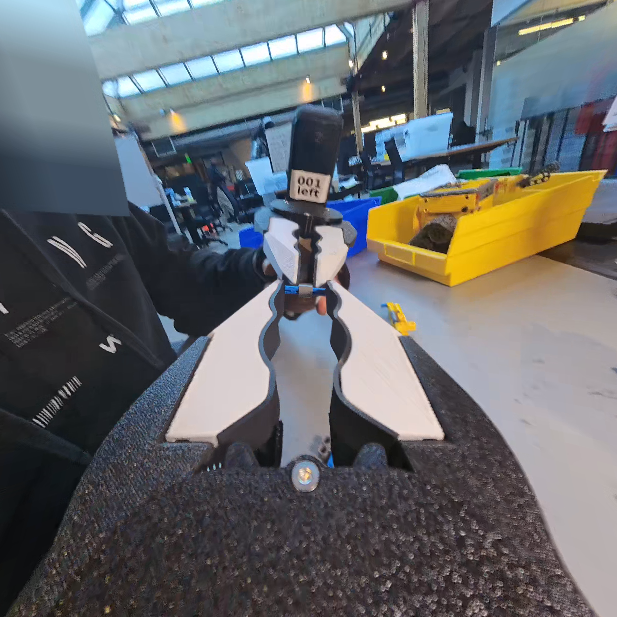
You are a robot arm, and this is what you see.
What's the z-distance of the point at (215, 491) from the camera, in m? 0.049 m
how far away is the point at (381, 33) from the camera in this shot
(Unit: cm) 480.8 cm
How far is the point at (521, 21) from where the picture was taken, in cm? 397.4 cm
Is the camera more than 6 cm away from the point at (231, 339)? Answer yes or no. yes
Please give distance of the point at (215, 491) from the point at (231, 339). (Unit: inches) 2.0 in
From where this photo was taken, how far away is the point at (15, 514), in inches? 6.1 in
